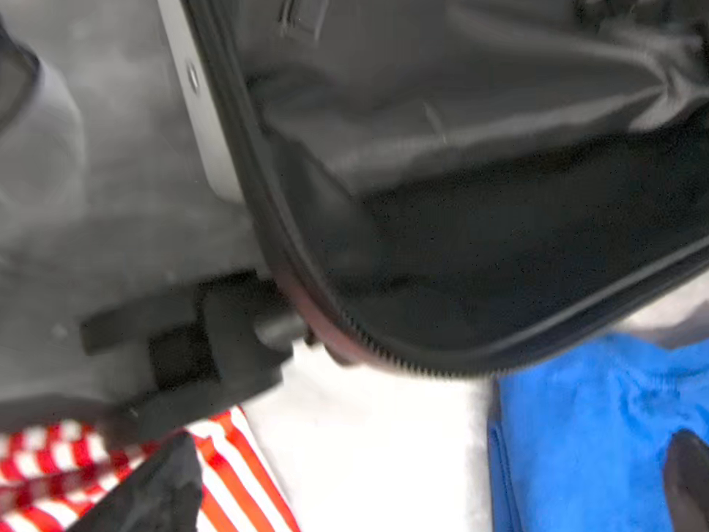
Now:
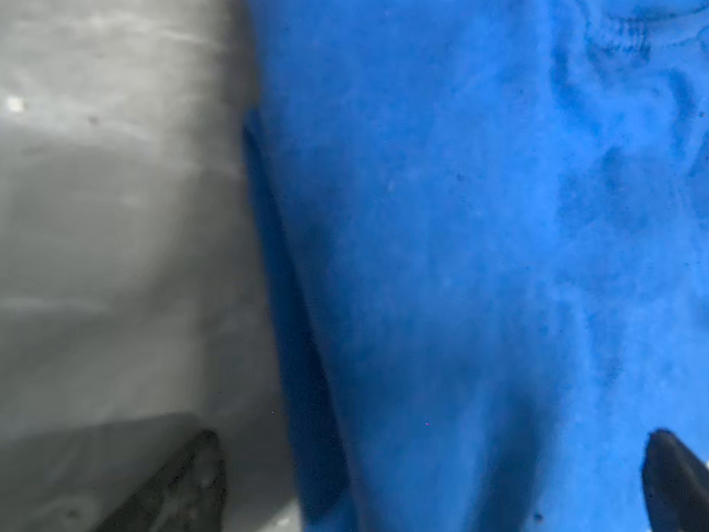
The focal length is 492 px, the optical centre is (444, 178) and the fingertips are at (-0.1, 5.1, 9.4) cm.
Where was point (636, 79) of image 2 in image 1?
[672, 409]
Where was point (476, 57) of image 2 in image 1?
[584, 405]
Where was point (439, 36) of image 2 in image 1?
[570, 400]
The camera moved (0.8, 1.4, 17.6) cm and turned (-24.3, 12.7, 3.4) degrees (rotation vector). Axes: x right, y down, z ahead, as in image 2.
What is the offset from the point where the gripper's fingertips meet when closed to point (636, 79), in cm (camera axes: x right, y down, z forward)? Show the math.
Match in image 1: (672, 409)
Lens distortion: small
Corrected for the turn = (672, 409) rotated by (24.3, -12.7, -3.4) degrees = (541, 169)
Disparity in x = 541 - 636 = -95 px
Pixels from centre = 541 - 444 = 97 px
Depth = (focal length * move right - pixels from centre * move ahead) / disparity = (492 * 0.8 - 97 * 17.6) / (-95) = (393.6 - 1707.2) / (-95) = -1313.6 / (-95) = 13.8 cm
Right of the camera ≈ 5.5 cm
Down from the camera ≈ -2.6 cm
Offset = (right, down, depth) - fingertips = (5.5, -2.6, 13.8) - (-0.1, 5.1, 9.4) = (5.6, -7.7, 4.4) cm
Would the fingertips close on that exact spot? no
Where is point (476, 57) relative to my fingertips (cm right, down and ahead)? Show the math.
Match in image 1: (584, 405)
Lens distortion: small, but non-square pixels can throw off triangulation
Depth by eye ≈ 10.0 cm
Right of the camera ≈ 0.7 cm
Down from the camera ≈ -2.3 cm
Offset = (right, down, depth) - fingertips = (0.7, -2.3, 10.0) - (-0.1, 5.1, 9.4) = (0.8, -7.4, 0.6) cm
Would the fingertips close on that exact spot? no
